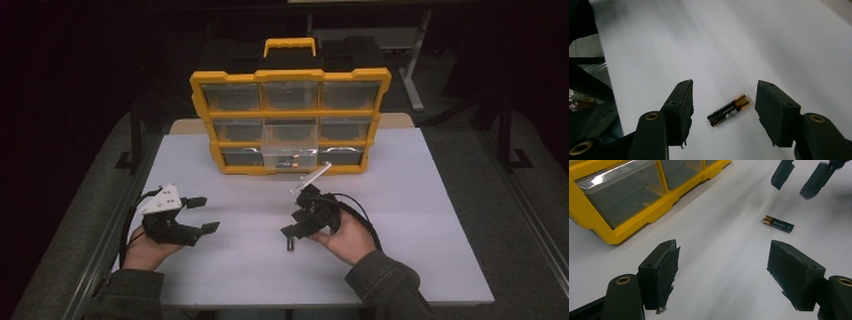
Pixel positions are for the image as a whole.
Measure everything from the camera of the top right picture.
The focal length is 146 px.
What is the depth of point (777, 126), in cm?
7.4
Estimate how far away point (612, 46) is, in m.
0.246
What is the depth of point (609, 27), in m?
0.264
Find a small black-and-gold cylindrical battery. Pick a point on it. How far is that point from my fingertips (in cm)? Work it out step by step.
Where the fingertips would meet: at (722, 88), depth ≈ 11.2 cm
Small black-and-gold cylindrical battery: at (728, 110), depth ≈ 15.2 cm
Forward = object depth − fingertip depth = 15.2 − 11.2 = 4.0 cm
Right of the fingertips ≈ 1.0 cm
Down from the fingertips ≈ 2.5 cm
Straight-line distance = √(forward² + right² + down²) = √(4.0² + 1.0² + 2.5²) = 4.8 cm
